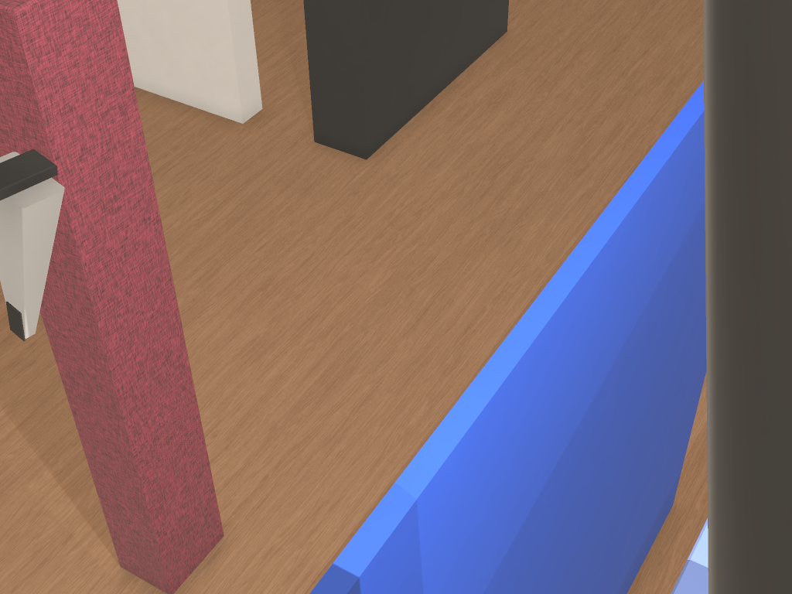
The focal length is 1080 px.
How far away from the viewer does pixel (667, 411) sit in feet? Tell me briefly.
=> Maybe 5.1 feet.
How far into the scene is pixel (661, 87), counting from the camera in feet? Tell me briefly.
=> Close to 10.2 feet.
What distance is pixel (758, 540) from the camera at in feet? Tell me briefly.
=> About 1.1 feet from the camera.
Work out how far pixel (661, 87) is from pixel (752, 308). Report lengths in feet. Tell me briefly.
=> About 9.7 feet, straight-line.
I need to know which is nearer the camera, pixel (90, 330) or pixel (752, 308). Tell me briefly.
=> Looks like pixel (752, 308).
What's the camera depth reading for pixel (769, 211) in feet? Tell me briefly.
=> Estimated at 0.9 feet.
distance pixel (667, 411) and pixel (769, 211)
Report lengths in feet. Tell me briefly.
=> ~4.4 feet
